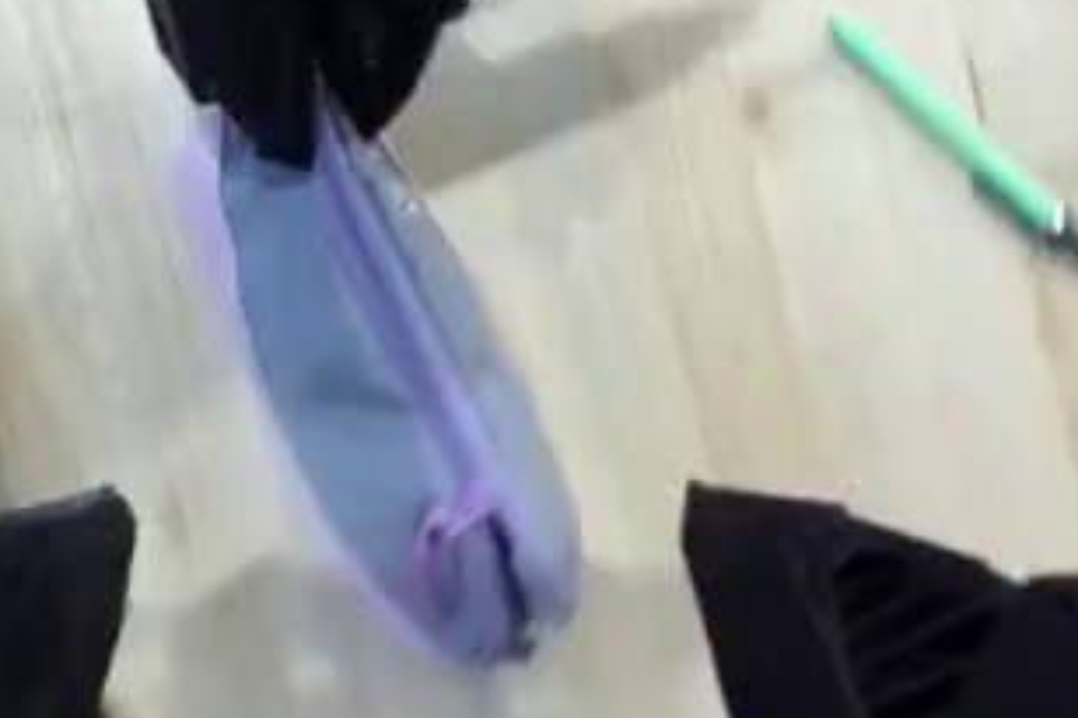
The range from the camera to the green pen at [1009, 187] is 48.0 centimeters.
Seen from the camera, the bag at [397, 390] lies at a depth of 39.7 centimeters.
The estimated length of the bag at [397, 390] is 17.4 centimeters.
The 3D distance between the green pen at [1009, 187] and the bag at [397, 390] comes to 25.6 centimeters.
